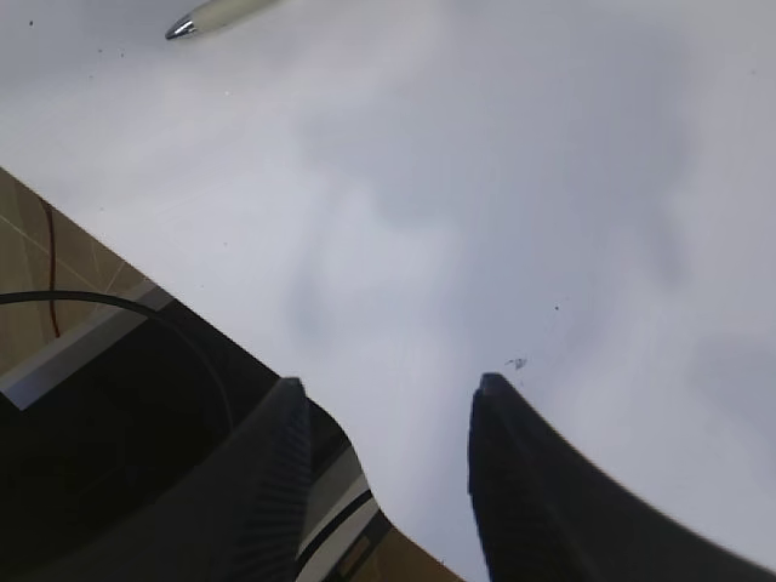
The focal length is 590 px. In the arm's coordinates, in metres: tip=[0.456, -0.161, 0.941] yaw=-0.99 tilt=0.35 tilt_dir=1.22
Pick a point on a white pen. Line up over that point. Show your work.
White pen: at (198, 21)
Spot straight below the gripper: (448, 274)
Error right in the image: about -0.117 m
Error up in the image: about 0.113 m
Image right, in the arm's axes = (cos(yaw), sin(yaw)) = (cos(-0.99), sin(-0.99)) = (0.549, -0.836)
Image up, in the arm's axes = (-sin(yaw), cos(yaw)) = (0.836, 0.549)
Move = error right * image right + error up * image up = -0.117 * (0.549, -0.836) + 0.113 * (0.836, 0.549) = (0.030, 0.160) m
Goal = tip + move = (0.456, -0.161) + (0.030, 0.160) = (0.486, -0.001) m
Distance to move = sqrt(0.030^2 + 0.160^2) = 0.163 m
Lined up before moving (within 0.02 m)? 0.163 >= 0.02, so no
